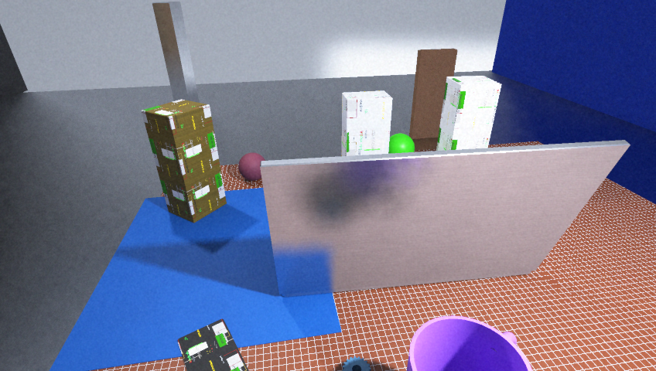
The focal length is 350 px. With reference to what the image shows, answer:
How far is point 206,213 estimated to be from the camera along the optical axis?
24.82 inches

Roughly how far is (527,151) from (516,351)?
0.174 m

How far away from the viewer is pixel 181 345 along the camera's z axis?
0.399m

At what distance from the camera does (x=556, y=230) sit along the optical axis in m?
0.425

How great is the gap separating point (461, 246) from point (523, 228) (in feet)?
0.239

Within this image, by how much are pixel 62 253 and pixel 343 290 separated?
173.1cm

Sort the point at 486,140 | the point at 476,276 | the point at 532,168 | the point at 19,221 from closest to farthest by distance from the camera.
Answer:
1. the point at 532,168
2. the point at 476,276
3. the point at 486,140
4. the point at 19,221

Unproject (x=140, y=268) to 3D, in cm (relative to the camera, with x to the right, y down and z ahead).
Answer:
(-27.2, 12.0, 51.3)

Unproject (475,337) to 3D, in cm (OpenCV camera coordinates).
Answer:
(12.2, 12.6, 29.3)

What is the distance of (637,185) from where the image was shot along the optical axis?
214.2cm

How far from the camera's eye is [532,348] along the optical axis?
1.281ft

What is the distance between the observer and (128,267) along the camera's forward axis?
0.516 m

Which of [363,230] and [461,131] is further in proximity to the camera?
[461,131]

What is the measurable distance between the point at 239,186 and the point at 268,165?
443mm

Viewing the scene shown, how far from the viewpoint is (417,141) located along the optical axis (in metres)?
2.809

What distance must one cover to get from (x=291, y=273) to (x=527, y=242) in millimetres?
291

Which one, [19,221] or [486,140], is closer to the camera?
[486,140]

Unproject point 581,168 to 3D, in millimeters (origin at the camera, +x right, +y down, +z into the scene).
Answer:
(253, -17, 353)

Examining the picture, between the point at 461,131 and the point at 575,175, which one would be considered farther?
the point at 461,131

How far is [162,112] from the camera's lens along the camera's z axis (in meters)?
0.542

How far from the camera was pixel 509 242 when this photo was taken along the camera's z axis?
43.1 centimetres

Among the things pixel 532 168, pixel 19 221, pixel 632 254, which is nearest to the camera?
pixel 532 168

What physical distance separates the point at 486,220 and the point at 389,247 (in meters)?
0.112
